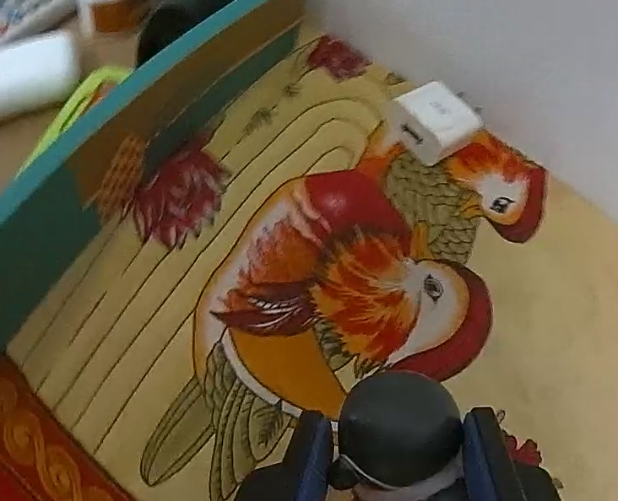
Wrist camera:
1. Please tell me whether the spot at <419, 388> or the spot at <385, 218> is farther from the camera. Answer in a sentence.
The more distant is the spot at <385, 218>.
2. how far between the spot at <385, 218> and the spot at <488, 190>
Round it. Tell me briefly.
About 0.06 metres apart.
3. What is the depth value of the spot at <488, 190>? Round it. Tell me briefly.
0.24 metres.
4. How far is the spot at <169, 340> from me, looking through this camera? Round it. Answer in a sentence.
It's 0.18 metres away.
5. hey which is further back, the spot at <51, 275> or the spot at <387, 217>
Answer in a sentence.
The spot at <387, 217> is the farther one.
6. If you stretched a string from the spot at <51, 275> straight to the spot at <419, 388>, how long would it be? Round it. Answer in a sentence.
They're about 0.14 metres apart.
7. Estimate the distance from the camera to the spot at <138, 182>. Round it. Tell me briefly.
Maybe 0.21 metres.
